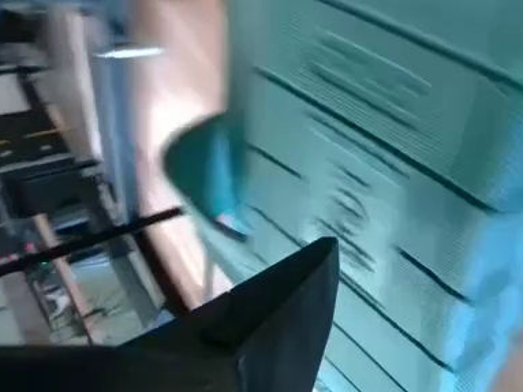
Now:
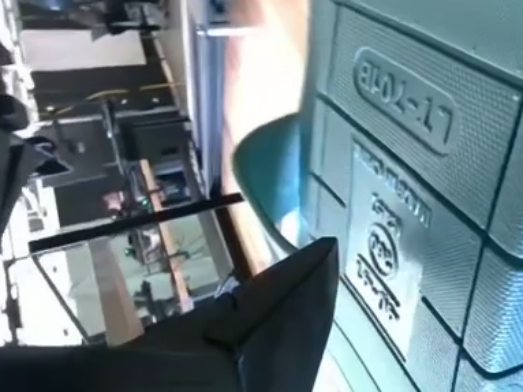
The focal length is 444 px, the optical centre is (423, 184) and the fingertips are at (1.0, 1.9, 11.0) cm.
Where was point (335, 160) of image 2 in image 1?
[285, 135]
